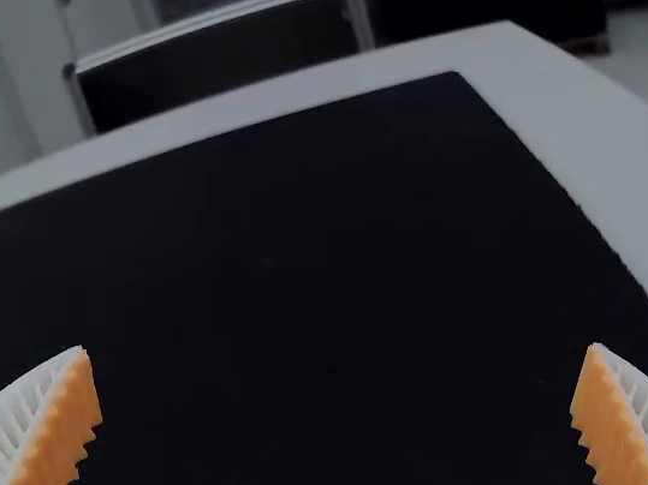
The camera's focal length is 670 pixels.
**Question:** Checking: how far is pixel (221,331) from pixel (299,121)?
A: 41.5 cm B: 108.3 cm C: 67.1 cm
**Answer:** A: 41.5 cm

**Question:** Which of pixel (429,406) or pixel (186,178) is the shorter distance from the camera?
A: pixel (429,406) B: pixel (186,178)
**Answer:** A: pixel (429,406)

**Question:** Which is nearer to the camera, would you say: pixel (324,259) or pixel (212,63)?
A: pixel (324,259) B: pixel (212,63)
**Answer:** A: pixel (324,259)

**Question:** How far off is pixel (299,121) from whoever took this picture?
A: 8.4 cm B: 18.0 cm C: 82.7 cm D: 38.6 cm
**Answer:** C: 82.7 cm

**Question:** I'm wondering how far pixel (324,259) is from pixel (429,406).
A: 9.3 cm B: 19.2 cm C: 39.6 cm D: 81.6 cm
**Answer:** B: 19.2 cm

